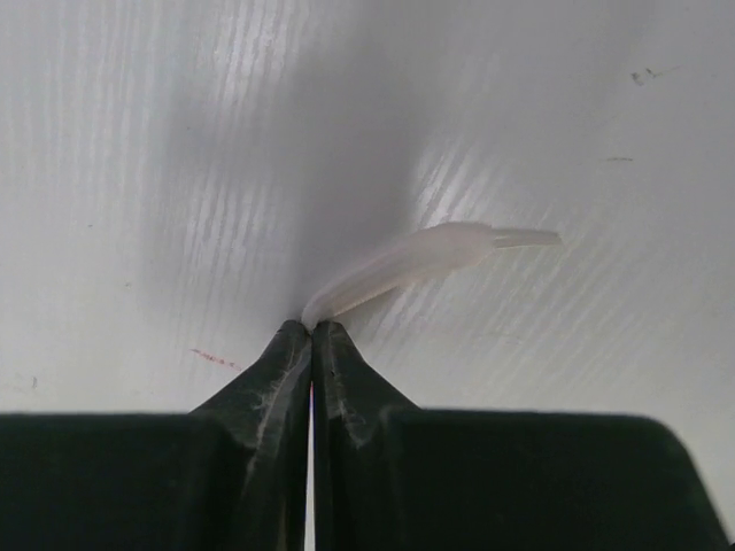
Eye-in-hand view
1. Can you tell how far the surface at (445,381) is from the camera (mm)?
161 mm
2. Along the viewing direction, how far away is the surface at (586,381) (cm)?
16 cm
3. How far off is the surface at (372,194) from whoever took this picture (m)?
0.13 m
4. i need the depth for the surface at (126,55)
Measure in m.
0.11 m
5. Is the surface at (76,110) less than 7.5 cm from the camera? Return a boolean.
false
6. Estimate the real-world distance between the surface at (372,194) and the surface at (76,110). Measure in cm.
8 cm
